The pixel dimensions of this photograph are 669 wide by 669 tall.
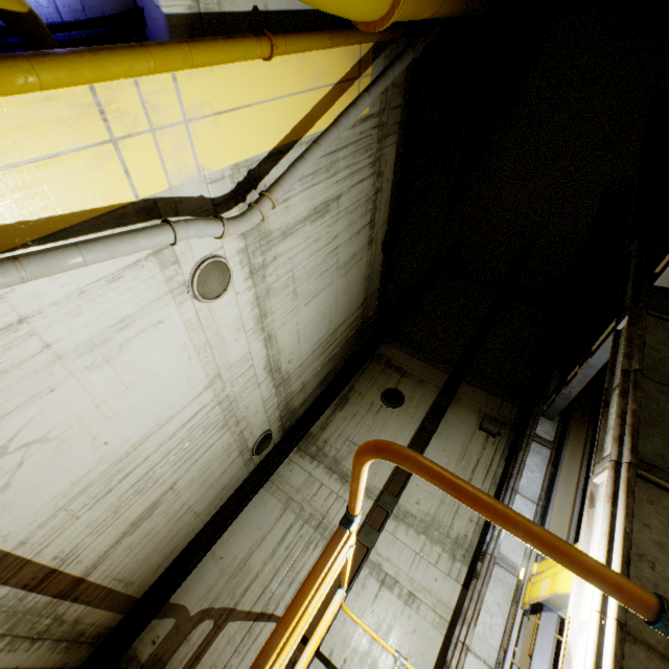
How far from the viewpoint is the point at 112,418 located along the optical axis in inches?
200

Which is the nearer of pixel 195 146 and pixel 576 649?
pixel 576 649

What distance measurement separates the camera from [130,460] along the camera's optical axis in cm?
572

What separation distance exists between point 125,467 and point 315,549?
5.34 m

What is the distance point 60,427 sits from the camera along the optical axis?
4453 mm

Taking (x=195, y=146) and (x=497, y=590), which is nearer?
(x=195, y=146)

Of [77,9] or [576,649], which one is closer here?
[576,649]

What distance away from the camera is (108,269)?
13.5 feet

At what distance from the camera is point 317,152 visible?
17.7ft

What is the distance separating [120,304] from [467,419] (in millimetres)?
10571

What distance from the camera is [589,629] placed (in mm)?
2602

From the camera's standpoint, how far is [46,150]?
3201 millimetres

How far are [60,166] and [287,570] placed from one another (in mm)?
9164

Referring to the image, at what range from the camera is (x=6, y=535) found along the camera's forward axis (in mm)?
4469

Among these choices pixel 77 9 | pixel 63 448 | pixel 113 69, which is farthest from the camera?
pixel 63 448

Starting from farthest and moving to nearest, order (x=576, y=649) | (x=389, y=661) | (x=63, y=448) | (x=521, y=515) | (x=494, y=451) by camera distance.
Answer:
(x=494, y=451)
(x=389, y=661)
(x=63, y=448)
(x=576, y=649)
(x=521, y=515)

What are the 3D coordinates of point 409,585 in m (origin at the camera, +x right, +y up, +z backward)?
(1.81, -6.09, -8.11)

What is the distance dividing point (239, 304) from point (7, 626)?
19.9 ft

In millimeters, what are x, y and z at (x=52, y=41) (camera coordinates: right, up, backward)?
(-2507, 2609, -2977)

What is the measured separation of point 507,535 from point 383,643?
3132 millimetres

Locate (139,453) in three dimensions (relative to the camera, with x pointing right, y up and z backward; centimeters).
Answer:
(-340, -207, -583)

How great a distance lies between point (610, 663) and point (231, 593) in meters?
8.09

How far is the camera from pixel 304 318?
8.63m
